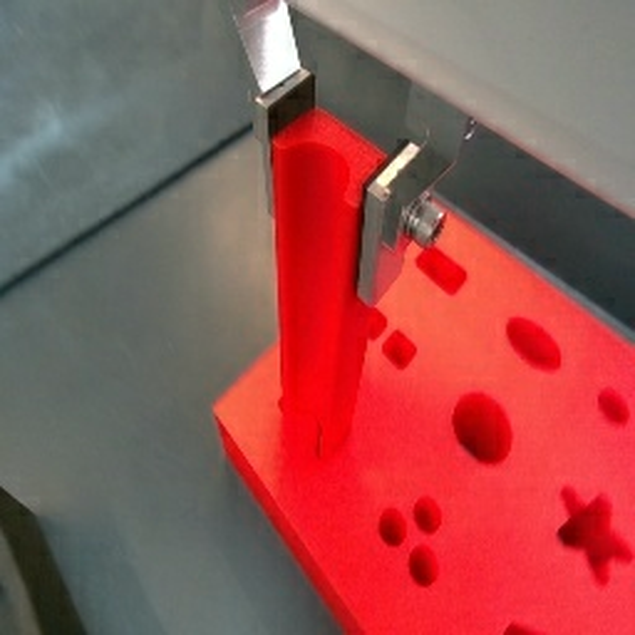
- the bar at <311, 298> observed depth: 14.8 centimeters
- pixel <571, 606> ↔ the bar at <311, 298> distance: 17.1 centimeters
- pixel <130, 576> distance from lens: 23.3 centimeters
